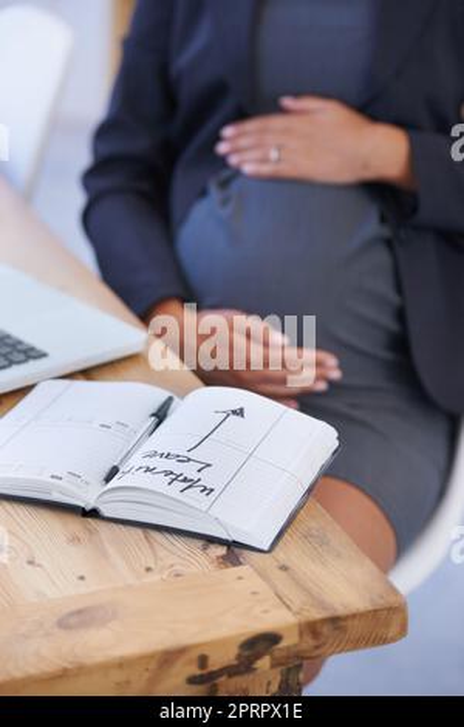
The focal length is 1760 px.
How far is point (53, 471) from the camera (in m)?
1.368
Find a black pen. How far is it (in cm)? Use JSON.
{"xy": [141, 436], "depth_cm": 142.4}
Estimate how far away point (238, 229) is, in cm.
189.2
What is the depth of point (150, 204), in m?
2.035
